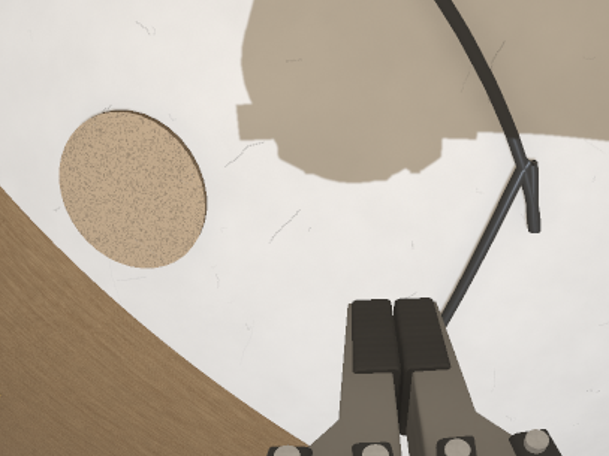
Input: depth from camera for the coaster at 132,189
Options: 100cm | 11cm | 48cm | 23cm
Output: 23cm
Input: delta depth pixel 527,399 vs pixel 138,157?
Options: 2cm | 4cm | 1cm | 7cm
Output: 7cm
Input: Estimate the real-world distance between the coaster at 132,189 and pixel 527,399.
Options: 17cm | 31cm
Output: 31cm
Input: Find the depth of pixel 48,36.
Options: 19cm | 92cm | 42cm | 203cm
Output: 19cm
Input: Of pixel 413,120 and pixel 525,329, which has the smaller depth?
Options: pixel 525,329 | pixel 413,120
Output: pixel 413,120
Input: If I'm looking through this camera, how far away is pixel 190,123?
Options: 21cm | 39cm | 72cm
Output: 21cm
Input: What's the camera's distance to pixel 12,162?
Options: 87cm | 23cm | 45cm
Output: 23cm
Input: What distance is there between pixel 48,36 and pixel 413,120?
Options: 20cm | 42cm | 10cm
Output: 20cm
